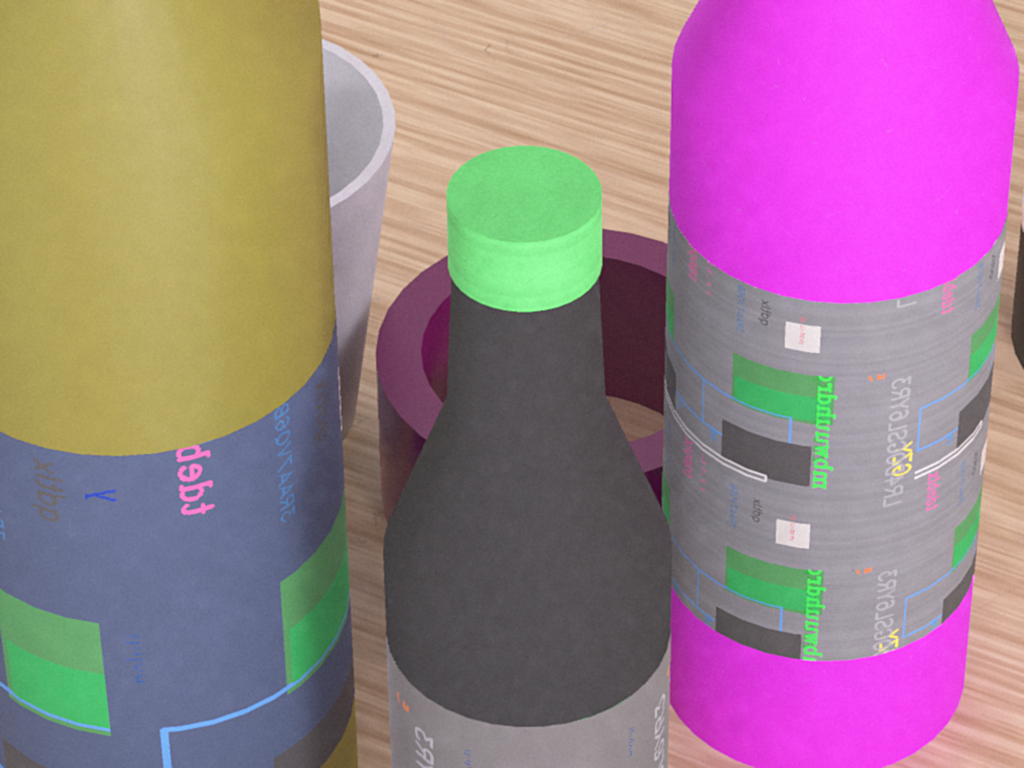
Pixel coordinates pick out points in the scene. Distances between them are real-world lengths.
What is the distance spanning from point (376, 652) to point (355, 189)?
11.6cm

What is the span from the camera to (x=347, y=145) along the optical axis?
1.051 m

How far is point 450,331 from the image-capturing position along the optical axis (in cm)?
79.6

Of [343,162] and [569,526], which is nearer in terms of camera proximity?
[569,526]

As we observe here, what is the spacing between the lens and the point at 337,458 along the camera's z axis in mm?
887

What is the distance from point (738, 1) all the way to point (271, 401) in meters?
0.131

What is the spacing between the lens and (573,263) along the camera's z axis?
30.42 inches

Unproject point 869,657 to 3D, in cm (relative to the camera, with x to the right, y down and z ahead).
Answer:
(8.4, 6.4, 95.4)

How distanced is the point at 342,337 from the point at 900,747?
7.06 inches

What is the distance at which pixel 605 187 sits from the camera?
3.781ft

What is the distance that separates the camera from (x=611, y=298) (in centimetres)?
106.2

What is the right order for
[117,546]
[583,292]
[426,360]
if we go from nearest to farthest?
[583,292] → [117,546] → [426,360]

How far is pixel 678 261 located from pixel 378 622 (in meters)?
0.161

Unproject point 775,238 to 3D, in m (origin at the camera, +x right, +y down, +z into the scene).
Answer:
(0.057, -0.031, 0.873)

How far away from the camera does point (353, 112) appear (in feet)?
3.426

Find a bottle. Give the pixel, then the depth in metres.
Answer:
[527,505], 0.804 metres

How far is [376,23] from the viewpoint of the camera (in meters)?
1.213

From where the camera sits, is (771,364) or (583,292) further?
(771,364)
